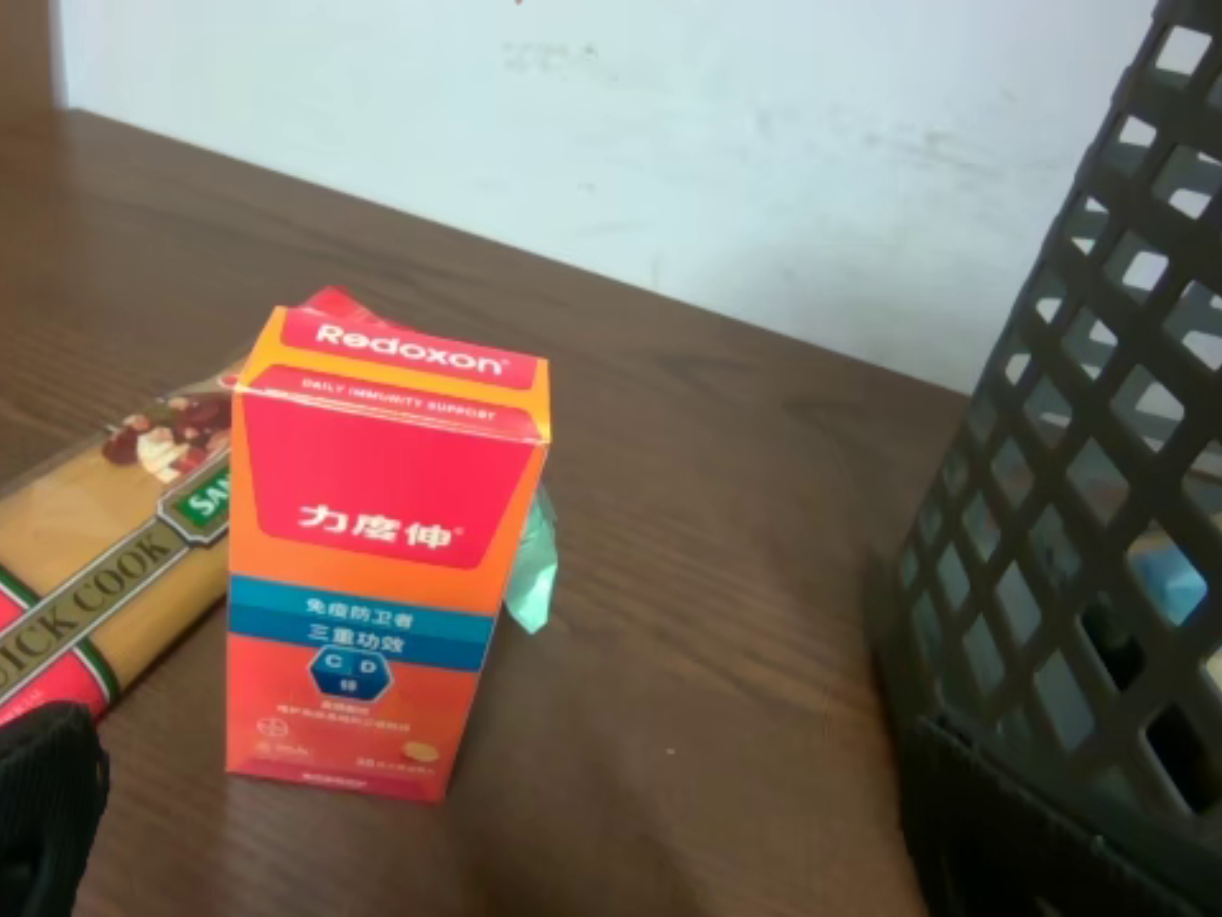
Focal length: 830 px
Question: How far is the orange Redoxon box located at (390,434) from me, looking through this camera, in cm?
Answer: roughly 17.7 cm

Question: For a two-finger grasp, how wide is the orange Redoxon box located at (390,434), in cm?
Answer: roughly 6.6 cm

